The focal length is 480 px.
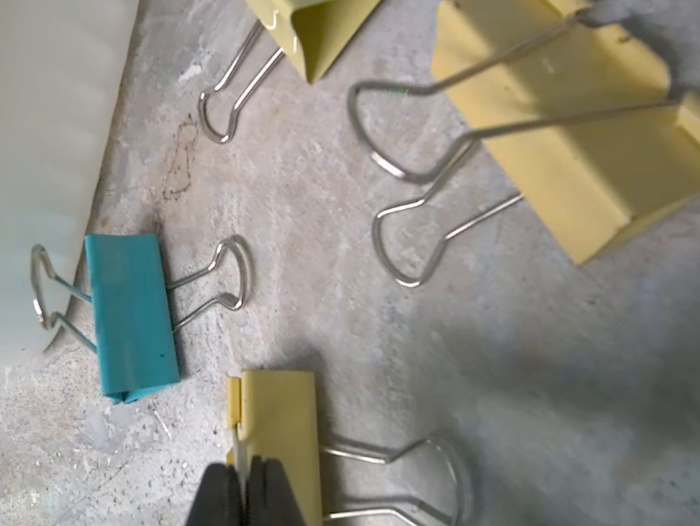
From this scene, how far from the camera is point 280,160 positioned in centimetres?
13.9

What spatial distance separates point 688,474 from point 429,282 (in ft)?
0.168

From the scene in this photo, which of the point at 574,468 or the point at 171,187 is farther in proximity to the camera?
the point at 171,187

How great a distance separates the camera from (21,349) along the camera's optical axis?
0.172 metres

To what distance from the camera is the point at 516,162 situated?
0.101m

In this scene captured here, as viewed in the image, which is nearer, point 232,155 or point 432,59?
point 432,59

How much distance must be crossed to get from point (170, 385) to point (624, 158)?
12.7 centimetres

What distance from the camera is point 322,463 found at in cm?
12.1

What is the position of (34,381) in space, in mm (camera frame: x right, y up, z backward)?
(-146, -52, -197)

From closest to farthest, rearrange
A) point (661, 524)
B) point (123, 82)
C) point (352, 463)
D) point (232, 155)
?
point (661, 524)
point (352, 463)
point (232, 155)
point (123, 82)

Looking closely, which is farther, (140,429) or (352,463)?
(140,429)

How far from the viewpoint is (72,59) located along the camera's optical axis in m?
0.158

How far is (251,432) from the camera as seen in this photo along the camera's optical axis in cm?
10.6

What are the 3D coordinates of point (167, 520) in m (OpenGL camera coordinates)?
(-0.059, -0.078, -0.145)

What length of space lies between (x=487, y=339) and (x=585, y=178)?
34 millimetres

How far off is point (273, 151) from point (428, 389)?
0.073m

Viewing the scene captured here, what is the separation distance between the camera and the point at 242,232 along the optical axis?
0.141 m

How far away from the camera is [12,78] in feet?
0.454

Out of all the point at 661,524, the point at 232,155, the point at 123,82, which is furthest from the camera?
the point at 123,82

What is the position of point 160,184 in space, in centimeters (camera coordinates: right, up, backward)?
(-6.6, 2.6, -16.2)

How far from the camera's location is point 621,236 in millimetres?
94

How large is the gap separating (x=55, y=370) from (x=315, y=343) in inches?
5.44
